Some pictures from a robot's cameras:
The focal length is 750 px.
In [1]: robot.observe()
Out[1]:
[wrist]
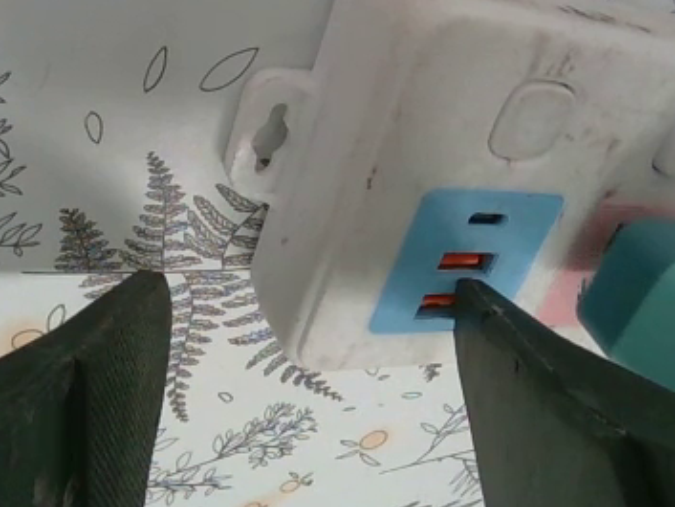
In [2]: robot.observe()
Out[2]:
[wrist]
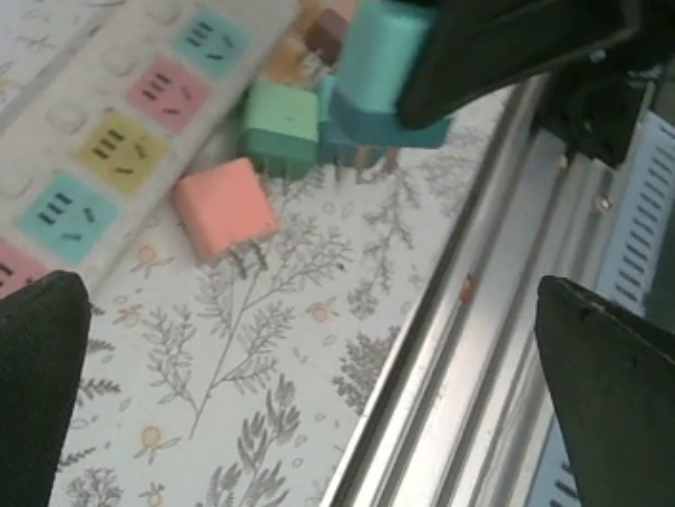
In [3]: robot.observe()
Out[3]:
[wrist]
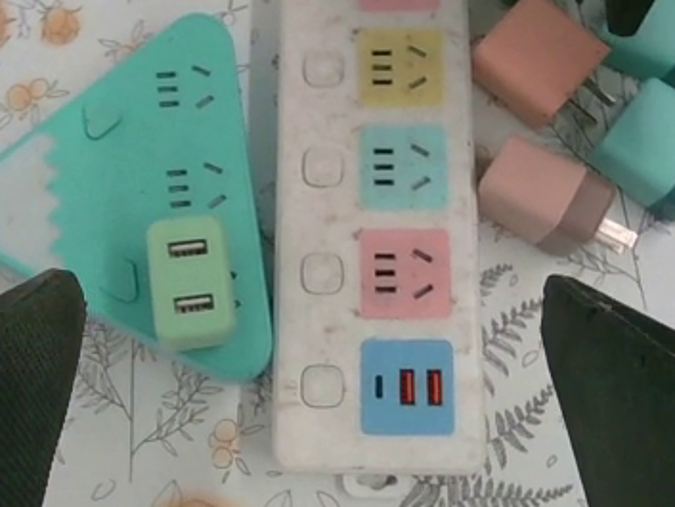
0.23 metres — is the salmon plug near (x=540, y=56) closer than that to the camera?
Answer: Nope.
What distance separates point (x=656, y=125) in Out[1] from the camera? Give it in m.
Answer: Around 0.142 metres.
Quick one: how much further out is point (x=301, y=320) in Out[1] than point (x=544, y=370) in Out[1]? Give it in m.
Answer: Around 0.047 metres.
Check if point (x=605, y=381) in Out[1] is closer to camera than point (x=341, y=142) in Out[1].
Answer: Yep.
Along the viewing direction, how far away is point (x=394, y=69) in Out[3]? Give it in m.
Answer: Around 0.301 metres.
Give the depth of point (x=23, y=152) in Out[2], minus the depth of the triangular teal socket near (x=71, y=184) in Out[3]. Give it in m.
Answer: 0.057 metres.
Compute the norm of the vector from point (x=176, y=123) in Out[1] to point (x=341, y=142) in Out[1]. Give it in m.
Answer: Around 0.033 metres.
